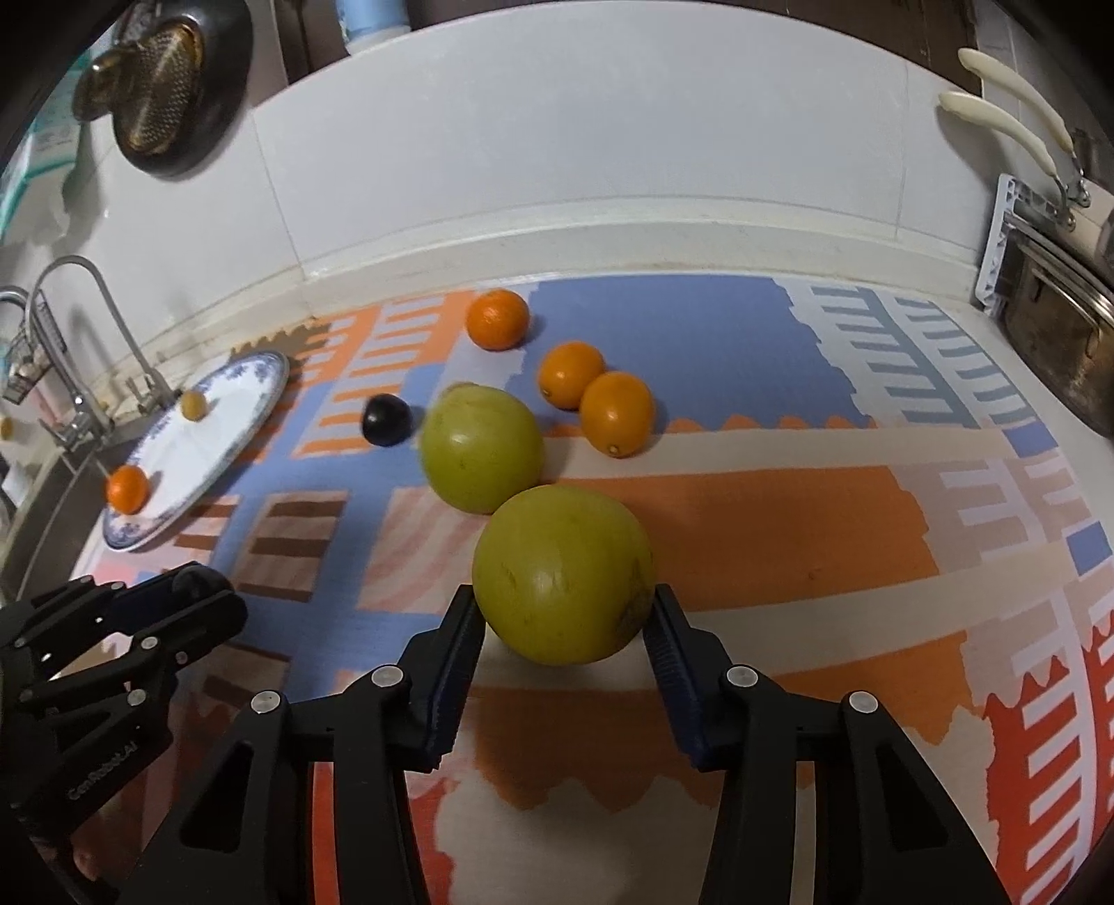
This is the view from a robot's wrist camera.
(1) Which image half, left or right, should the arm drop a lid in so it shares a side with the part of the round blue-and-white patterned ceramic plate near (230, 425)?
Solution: left
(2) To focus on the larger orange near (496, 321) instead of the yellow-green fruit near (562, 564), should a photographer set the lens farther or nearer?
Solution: farther
